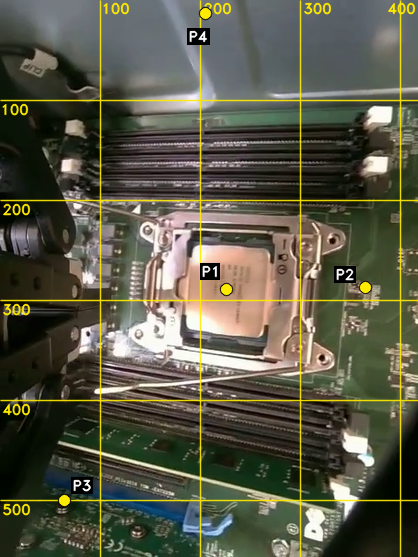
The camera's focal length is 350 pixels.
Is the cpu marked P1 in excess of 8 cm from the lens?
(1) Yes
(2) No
1
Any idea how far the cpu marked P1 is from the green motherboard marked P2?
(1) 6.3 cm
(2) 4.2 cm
1
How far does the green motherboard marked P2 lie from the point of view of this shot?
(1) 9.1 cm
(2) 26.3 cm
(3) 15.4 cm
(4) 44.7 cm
3
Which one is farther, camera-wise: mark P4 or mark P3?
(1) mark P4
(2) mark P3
2
